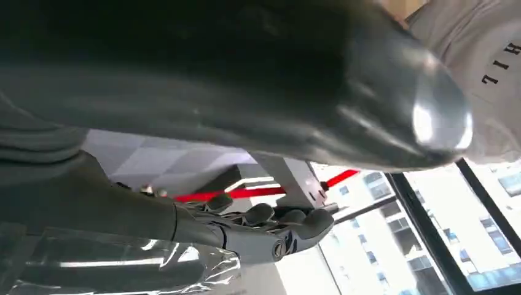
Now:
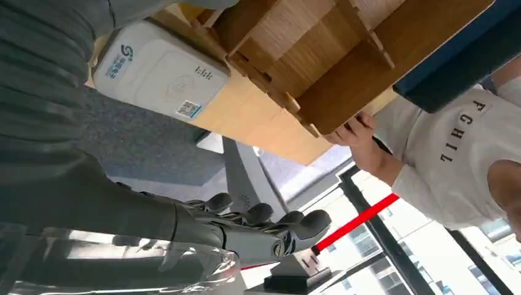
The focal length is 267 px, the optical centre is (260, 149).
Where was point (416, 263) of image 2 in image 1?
[427, 210]
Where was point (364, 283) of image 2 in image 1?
[372, 224]
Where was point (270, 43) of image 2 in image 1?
out of view
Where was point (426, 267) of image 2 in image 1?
[435, 216]
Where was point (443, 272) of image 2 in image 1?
[453, 222]
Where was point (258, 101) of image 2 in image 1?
out of view
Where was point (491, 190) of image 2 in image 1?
out of view
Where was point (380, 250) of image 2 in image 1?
[393, 194]
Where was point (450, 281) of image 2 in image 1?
[459, 228]
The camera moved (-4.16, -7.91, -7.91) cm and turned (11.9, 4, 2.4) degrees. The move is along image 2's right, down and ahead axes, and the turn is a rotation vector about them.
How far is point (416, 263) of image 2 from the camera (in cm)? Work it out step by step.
In image 1: (427, 210)
Lens distortion: small
With the camera's turn undone = (427, 210) rotated by (-11.9, -4, -2.4) degrees = (416, 261)
Disparity in y = 261 - 263 = -2 px, too small to triangulate
Depth ≈ 288.6 cm
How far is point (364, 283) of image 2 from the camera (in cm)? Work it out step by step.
In image 1: (372, 224)
Lens distortion: small
With the camera's turn undone = (372, 224) rotated by (-11.9, -4, -2.4) degrees = (363, 281)
Disparity in y = 281 - 283 = -2 px, too small to triangulate
Depth ≈ 318.0 cm
